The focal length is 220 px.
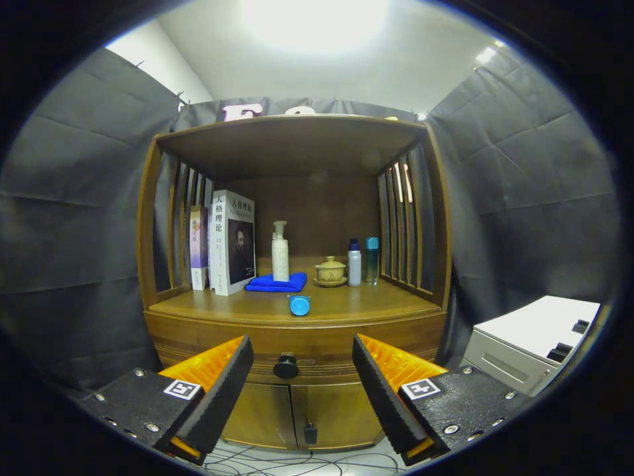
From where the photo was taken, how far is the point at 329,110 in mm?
1126

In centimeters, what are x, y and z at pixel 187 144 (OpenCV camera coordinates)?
(-26.2, -22.7, 35.0)

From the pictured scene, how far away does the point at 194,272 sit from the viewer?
463mm

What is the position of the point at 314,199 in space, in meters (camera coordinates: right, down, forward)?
(-0.008, -0.137, 0.670)

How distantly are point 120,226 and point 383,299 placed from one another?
1.044 meters

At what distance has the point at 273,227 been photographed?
25.88 inches

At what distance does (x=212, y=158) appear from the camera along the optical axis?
1.461ft

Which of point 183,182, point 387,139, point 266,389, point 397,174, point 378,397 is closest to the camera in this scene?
point 378,397

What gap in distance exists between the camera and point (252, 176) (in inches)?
24.56

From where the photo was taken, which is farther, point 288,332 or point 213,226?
point 213,226

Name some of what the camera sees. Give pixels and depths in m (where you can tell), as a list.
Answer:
- countertop (349, 304): 0.387 m
- white box (528, 344)
- folded blue cloth (270, 285): 0.492 m
- white pump bottle (280, 252): 0.545 m
- small blue cylinder (299, 305): 0.321 m
- small lidded cup (331, 270): 0.529 m

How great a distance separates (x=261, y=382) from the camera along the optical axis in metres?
0.278

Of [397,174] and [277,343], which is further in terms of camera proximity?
[397,174]

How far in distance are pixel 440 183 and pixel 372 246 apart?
28.7cm

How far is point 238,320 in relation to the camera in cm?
29.8

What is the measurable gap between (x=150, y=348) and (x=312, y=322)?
36.05 inches

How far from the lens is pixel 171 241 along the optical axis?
0.390 m

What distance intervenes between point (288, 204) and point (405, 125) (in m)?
0.440
